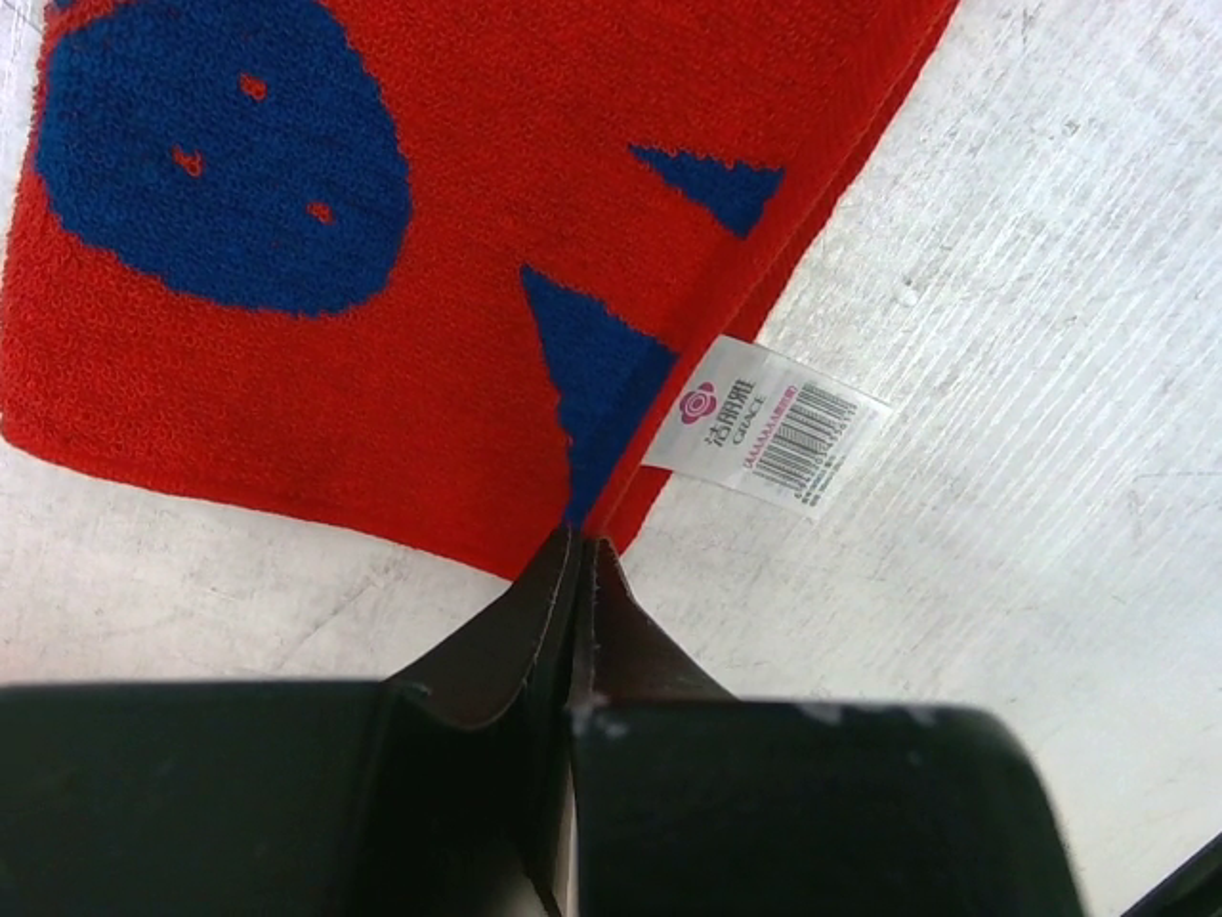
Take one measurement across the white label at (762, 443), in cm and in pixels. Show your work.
True span ≈ 2.9 cm
Edge pixels: (741, 491), (798, 366)
Span in the image = √((798 - 741)² + (491 - 366)²) = 137 px
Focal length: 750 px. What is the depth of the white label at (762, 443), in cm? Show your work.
Distance from the camera = focal length × true span / span in the image = 750 × 2.9 / 137 = 15.9 cm
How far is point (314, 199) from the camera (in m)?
0.129
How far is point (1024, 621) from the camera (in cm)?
18.2
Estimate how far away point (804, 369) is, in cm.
15.1
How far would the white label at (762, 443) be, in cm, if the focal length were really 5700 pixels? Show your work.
Distance from the camera = focal length × true span / span in the image = 5700 × 2.9 / 137 = 120.7 cm
